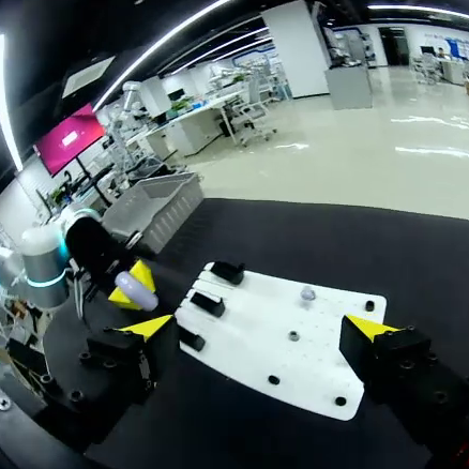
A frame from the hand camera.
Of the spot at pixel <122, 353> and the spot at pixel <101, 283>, the spot at pixel <101, 283> is lower.
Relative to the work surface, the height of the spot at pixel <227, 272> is 1 inch.
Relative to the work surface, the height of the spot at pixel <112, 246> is 6 inches.
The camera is 11 inches above the work surface.
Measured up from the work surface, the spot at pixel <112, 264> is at 5 inches.
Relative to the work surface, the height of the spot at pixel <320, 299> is 0 inches.
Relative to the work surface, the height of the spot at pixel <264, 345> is 0 inches.
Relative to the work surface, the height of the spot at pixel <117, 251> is 5 inches.
